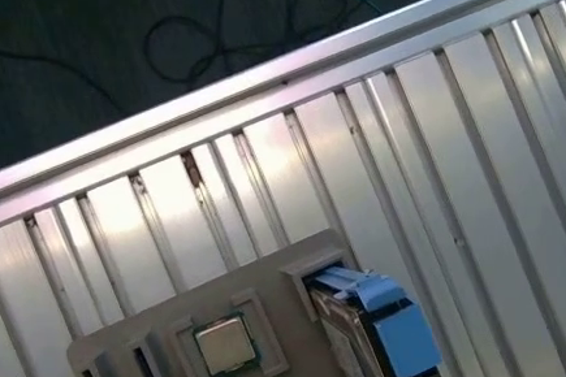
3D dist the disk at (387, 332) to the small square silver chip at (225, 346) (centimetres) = 15.7
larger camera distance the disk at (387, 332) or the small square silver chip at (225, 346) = small square silver chip
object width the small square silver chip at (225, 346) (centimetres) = 3.4
